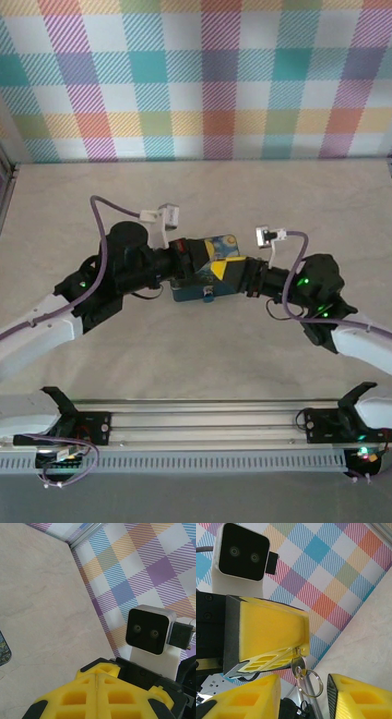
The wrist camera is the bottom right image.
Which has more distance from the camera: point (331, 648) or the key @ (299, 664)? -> Looks like point (331, 648).
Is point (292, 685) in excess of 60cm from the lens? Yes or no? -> yes
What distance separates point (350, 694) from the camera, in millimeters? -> About 68mm from the camera.
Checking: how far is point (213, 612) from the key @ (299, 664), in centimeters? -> Somewhere around 8.2cm.
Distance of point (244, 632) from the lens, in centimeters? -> It's 8.9cm away.
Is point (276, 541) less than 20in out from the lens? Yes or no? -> no
